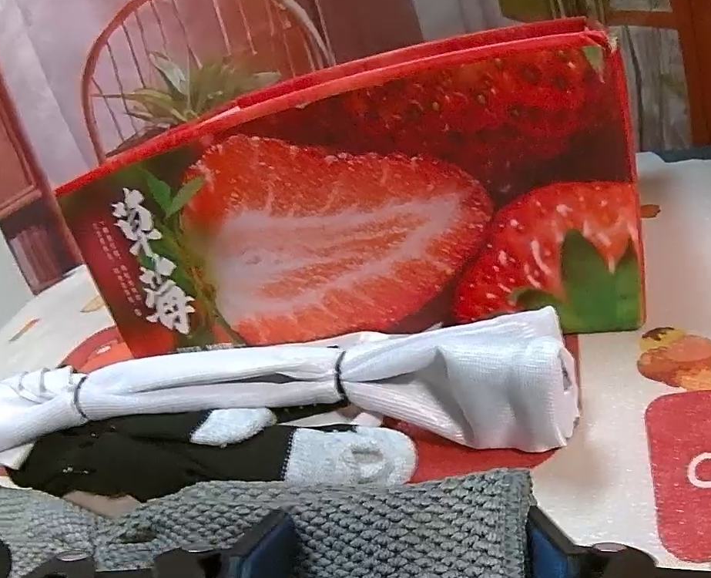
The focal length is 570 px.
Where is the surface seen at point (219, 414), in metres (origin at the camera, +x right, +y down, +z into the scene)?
(-0.051, 0.045, 0.207)

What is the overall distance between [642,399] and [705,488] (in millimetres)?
51

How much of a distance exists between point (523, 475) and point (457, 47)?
0.369m

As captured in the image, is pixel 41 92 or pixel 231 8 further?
pixel 41 92

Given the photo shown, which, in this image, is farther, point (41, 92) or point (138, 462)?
point (41, 92)

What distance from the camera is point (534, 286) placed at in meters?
0.243

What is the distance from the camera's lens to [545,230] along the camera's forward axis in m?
0.229

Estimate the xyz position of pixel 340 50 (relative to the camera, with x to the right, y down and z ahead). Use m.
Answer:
(-0.022, -0.290, 0.658)

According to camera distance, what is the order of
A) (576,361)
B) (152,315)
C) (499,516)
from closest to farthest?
1. (499,516)
2. (576,361)
3. (152,315)

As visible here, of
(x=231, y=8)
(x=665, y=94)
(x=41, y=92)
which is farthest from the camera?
(x=41, y=92)

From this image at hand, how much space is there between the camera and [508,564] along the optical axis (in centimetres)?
10.9

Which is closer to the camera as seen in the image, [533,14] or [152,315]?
[152,315]

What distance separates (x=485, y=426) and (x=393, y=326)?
100 millimetres

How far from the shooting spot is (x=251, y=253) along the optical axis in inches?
11.24

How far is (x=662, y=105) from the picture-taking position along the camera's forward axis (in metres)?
0.557

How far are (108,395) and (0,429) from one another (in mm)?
68

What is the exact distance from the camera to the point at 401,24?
2.042 feet

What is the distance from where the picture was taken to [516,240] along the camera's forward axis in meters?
0.236

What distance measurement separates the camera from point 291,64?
68.5 centimetres

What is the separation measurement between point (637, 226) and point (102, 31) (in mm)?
789

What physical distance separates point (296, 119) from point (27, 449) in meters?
0.194

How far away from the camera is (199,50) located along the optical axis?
70.6 cm

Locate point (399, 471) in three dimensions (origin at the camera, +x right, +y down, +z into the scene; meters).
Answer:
(0.014, 0.059, 0.182)
